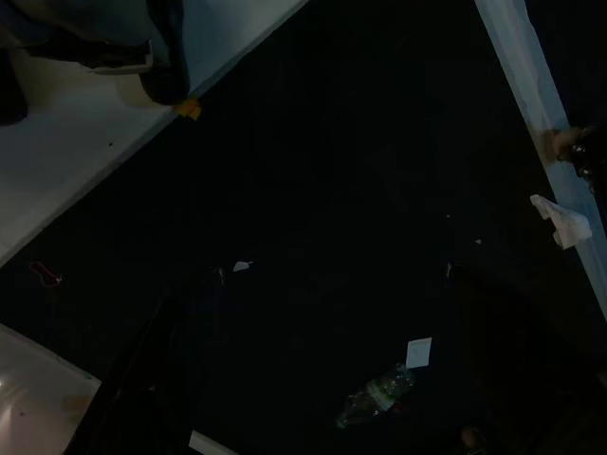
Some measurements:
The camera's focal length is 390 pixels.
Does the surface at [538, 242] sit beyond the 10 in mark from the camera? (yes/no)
Yes.
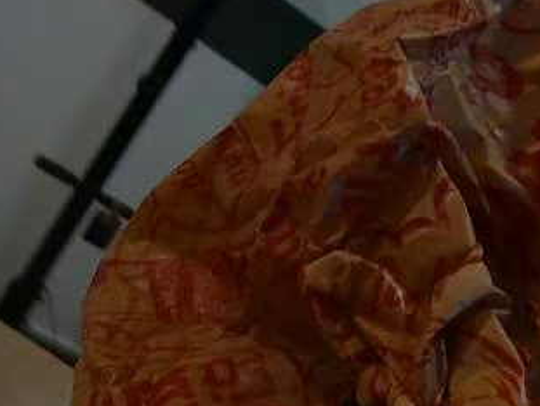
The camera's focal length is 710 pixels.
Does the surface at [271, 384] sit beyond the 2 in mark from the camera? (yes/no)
Yes.
